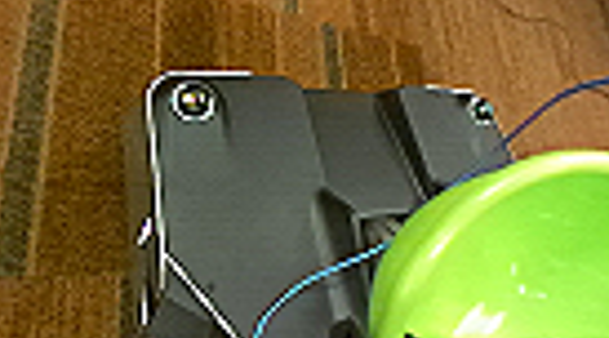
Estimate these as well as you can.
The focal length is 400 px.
1. depth from camera for the spot at pixel (317, 24)
Report lengths in centimetres.
approximately 105.3 cm
2. depth from camera for the spot at pixel (28, 291)
Report lengths in centimetres.
approximately 62.4 cm
3. depth from camera for the spot at pixel (313, 113)
Report lengths in centimetres.
approximately 64.3 cm
4. depth from camera for the spot at pixel (157, 24)
Report lengths in centimetres.
approximately 84.3 cm
5. depth from camera for the spot at pixel (237, 220)
Report lengths in centimetres.
approximately 48.0 cm
